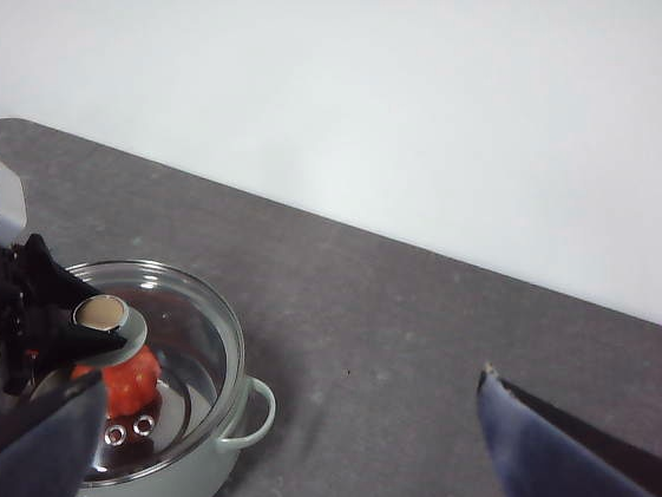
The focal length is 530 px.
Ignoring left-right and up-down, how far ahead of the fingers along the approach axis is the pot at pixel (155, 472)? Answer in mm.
216 millimetres.
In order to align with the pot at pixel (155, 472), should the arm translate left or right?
Left.
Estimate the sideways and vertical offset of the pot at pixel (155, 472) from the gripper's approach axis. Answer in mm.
Left 106 millimetres, down 215 millimetres.
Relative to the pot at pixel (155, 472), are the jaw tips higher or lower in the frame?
Higher.
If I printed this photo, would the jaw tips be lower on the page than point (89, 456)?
No.
